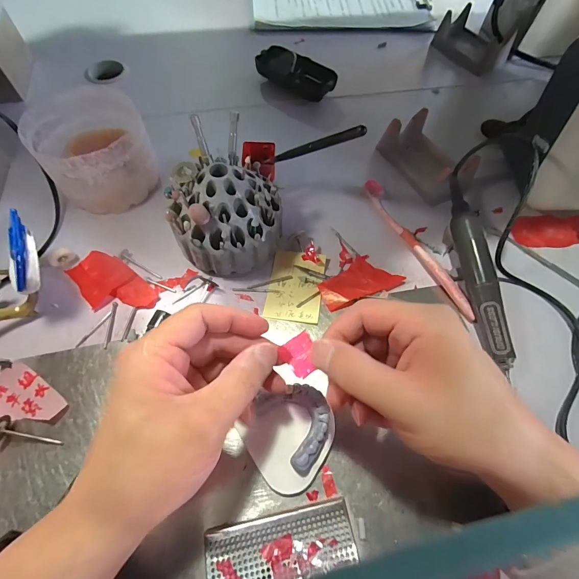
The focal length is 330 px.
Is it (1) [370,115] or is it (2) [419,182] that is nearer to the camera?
(2) [419,182]

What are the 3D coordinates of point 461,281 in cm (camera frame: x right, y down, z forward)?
(16.7, -0.8, 32.4)

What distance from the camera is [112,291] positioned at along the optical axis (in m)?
0.305

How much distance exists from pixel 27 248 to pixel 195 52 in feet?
1.388

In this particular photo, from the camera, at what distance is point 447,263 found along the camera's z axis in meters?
0.347

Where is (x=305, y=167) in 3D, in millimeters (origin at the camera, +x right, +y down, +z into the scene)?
(18, -143, 389)

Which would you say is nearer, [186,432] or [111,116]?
[186,432]

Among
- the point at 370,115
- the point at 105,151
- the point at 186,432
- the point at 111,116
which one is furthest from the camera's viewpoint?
the point at 370,115

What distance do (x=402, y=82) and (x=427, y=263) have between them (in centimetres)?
33.1

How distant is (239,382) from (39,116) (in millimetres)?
336

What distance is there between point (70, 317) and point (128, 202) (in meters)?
0.129

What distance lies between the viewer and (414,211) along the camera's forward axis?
37.5 cm

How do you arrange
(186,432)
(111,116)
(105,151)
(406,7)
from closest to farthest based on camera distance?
(186,432) → (105,151) → (111,116) → (406,7)

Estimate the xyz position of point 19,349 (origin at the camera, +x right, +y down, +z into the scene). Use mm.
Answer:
(-229, 51, 281)

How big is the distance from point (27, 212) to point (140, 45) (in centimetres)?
30.6

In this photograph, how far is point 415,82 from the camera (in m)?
0.496

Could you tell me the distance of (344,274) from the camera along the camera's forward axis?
1.074 feet

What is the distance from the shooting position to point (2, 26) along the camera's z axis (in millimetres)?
410

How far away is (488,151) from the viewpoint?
1.374 feet

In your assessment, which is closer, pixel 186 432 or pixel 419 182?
pixel 186 432

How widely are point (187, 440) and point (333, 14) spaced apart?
667 millimetres

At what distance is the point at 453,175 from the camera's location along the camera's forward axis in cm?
34.8

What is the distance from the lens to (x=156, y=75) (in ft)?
1.538
